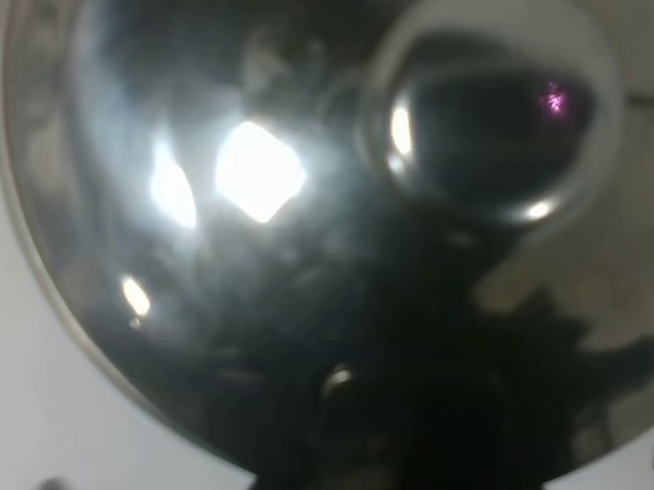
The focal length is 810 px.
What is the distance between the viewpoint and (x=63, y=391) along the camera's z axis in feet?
0.83

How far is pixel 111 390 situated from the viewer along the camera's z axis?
254mm

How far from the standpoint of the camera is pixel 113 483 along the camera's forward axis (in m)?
0.09

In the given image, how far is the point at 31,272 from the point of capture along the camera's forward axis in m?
0.25

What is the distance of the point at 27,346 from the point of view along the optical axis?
0.824 ft

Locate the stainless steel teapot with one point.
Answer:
[227, 180]

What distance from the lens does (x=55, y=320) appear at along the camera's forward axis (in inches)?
9.91

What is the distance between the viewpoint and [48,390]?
252 mm

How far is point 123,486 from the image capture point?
0.09 metres
